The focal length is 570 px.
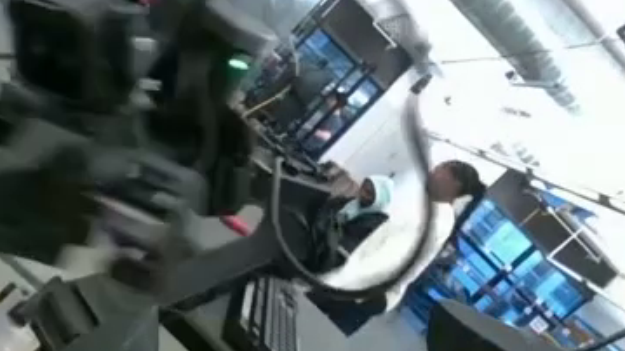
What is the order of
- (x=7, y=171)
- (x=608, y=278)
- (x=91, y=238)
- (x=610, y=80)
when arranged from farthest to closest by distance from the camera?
(x=608, y=278) > (x=610, y=80) > (x=91, y=238) > (x=7, y=171)

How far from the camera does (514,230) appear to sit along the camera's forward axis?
4.64m

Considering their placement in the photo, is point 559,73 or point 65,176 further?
point 559,73

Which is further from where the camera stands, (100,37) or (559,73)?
(559,73)

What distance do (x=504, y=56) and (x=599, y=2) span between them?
0.64 m

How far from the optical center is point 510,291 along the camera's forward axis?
463.2cm

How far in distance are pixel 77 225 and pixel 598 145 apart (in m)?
4.51

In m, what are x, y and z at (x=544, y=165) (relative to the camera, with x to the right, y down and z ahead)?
(1.704, -0.058, 4.479)

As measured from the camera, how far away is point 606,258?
14.649ft

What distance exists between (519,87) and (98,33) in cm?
432.8

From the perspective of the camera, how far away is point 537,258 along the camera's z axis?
15.078 feet

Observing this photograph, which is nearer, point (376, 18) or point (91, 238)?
point (91, 238)

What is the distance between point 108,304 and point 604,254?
464.9 centimetres

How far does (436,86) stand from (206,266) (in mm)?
4096

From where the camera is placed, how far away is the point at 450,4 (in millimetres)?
4207

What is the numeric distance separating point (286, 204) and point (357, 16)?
4033mm

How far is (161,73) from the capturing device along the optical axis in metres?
0.30

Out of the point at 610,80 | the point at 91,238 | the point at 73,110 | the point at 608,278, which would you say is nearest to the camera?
the point at 91,238

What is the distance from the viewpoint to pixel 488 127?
449.2 centimetres

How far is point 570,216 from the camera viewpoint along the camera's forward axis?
4509 mm

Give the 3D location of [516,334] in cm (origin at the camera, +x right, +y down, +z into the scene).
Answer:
(3.1, 2.5, 8.9)

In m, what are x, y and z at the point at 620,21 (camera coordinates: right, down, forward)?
(1.836, -0.917, 3.743)

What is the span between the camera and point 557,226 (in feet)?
14.94
